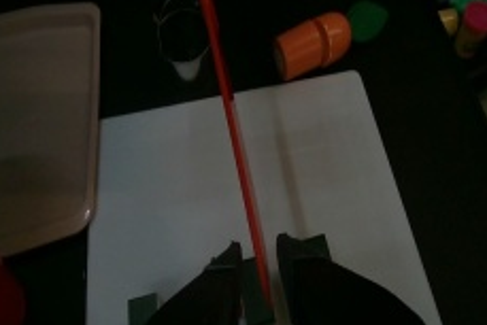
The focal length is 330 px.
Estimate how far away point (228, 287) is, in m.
0.099
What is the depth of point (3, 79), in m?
0.321
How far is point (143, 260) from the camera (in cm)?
25.8
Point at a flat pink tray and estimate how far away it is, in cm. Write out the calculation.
Pixel: (30, 128)
Edge pixels: (40, 7), (40, 245)
Span in the image = 245 - 7 = 238 px
Actual span ≈ 20.4 cm
Depth = focal length · actual span / span in the image = 330 · 20.4 / 238 = 28.3 cm
